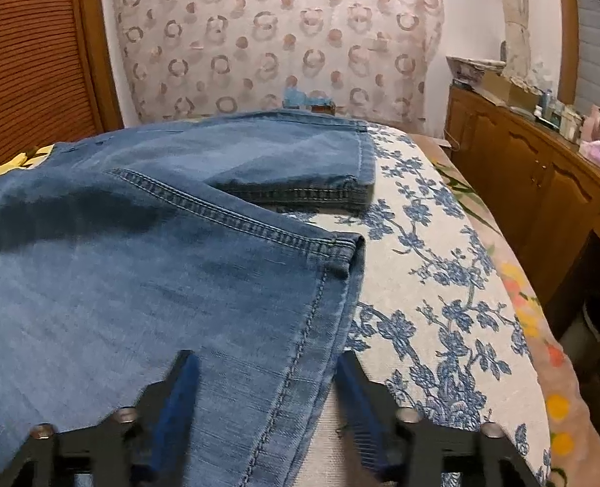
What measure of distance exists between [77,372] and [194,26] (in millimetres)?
2272

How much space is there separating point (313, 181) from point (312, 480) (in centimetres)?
19.5

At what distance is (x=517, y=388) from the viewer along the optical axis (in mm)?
110

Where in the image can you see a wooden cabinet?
[537, 182]

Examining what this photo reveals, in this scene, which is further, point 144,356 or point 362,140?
point 362,140

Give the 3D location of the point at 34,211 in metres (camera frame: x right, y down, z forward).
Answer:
(-0.218, -0.036, 0.181)

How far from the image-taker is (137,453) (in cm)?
5.3

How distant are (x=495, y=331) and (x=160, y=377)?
0.567ft

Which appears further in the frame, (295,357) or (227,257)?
(227,257)

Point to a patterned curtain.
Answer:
(279, 30)

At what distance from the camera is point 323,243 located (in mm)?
177

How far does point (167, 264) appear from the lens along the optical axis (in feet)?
0.551

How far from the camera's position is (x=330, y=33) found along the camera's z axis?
1664 millimetres

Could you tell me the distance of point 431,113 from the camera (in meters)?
1.904

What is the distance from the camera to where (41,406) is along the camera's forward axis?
0.087 meters

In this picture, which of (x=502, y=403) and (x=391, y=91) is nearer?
(x=502, y=403)

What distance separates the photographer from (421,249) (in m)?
0.187

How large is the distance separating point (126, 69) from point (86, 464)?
256.0 centimetres

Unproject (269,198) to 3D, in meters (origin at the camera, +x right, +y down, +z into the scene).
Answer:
(-0.023, -0.034, 0.229)
